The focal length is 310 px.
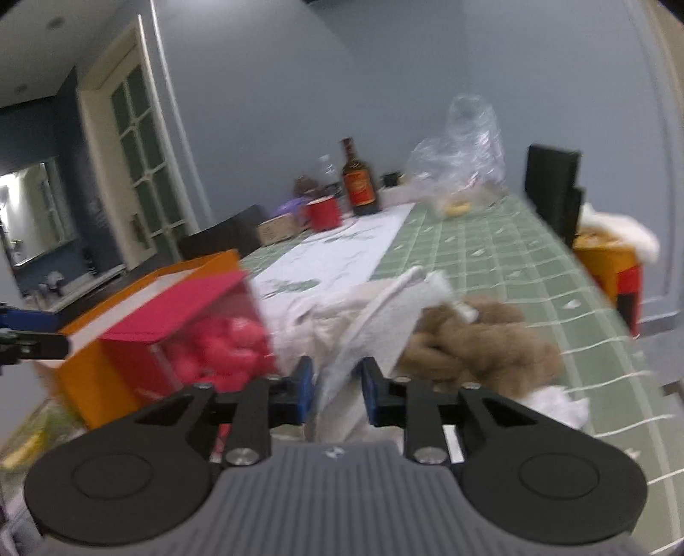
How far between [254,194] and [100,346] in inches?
45.29

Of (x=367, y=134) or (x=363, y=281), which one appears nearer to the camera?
(x=363, y=281)

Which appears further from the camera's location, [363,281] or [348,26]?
[348,26]

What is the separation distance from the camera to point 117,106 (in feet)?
4.783

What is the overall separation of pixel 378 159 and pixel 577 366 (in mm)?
1020

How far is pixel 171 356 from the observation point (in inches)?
8.21

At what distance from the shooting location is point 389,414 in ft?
0.286

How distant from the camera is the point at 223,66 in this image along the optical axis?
3.478 ft

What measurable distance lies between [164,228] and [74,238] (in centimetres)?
97.8

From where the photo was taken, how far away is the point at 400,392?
0.302 feet

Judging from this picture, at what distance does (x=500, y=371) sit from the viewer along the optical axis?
0.546 ft

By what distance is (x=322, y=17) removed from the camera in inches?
34.12

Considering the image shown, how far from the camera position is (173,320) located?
0.710ft

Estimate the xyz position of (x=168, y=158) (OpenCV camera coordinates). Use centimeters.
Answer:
(-83.4, -65.1, 133.6)

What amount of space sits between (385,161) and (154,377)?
105.1cm

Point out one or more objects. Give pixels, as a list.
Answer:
- cream cloth [364, 342]

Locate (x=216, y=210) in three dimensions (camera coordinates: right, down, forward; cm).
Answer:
(-56.1, -37.4, 139.7)

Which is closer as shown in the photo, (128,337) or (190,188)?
(128,337)
